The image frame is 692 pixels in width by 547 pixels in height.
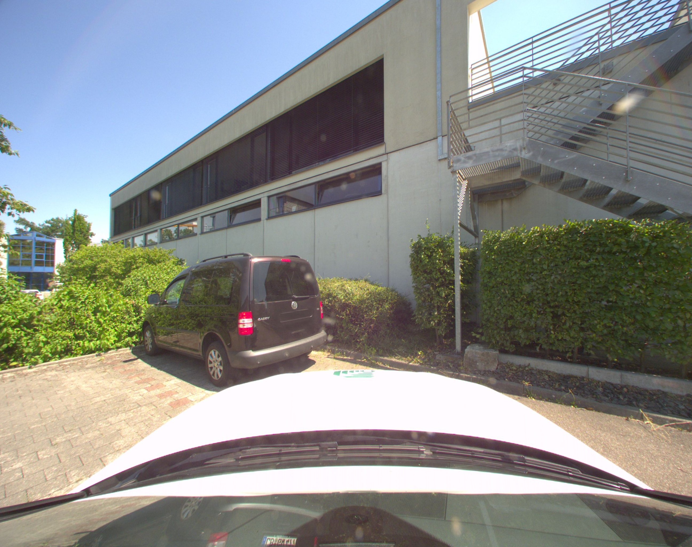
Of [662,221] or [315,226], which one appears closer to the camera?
[662,221]

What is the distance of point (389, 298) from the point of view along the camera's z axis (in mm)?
5486

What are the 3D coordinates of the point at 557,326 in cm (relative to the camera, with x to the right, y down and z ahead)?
(293, 76, 367)

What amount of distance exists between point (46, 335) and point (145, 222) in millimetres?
18424

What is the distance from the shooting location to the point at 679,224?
10.8ft

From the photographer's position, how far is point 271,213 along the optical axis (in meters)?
11.0

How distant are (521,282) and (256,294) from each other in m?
3.69

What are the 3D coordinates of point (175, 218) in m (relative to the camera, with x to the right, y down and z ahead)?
(-10.72, -3.23, 15.83)

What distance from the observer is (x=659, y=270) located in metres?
2.96

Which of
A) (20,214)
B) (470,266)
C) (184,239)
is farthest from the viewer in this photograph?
(184,239)

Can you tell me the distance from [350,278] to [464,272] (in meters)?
2.80

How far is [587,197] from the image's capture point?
162 inches

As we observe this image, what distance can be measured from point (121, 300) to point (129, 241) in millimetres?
19388

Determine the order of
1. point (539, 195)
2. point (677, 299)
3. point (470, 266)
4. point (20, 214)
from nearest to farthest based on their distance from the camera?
point (677, 299)
point (470, 266)
point (539, 195)
point (20, 214)

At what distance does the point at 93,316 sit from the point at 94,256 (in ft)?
43.2

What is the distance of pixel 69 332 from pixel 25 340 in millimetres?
532

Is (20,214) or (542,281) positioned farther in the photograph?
(20,214)

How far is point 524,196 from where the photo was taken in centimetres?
563

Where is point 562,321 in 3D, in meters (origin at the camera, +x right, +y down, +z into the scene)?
(2.87, 0.66, 3.51)

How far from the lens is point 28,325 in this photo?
4.59 m

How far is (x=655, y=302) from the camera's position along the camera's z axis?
2.99 meters

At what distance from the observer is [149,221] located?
1904 centimetres

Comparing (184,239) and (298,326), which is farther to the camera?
(184,239)
